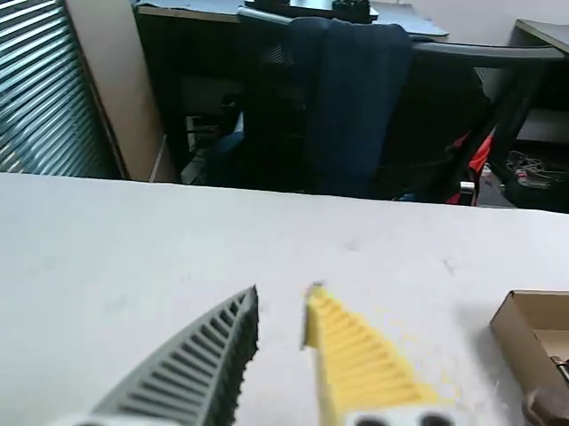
From the camera's viewpoint, the closer of the spot at (x=264, y=210) and the spot at (x=125, y=33) is the spot at (x=264, y=210).
The camera depth at the spot at (x=222, y=378) is 3.5 inches.
Relative to the camera, the spot at (x=265, y=322) sits at a depth of 14.4 inches.
Measured from the camera, the spot at (x=472, y=193) sits behind the spot at (x=213, y=411) by 28.7 inches.
The distance between the lens and the spot at (x=375, y=132) is 21.0 inches.
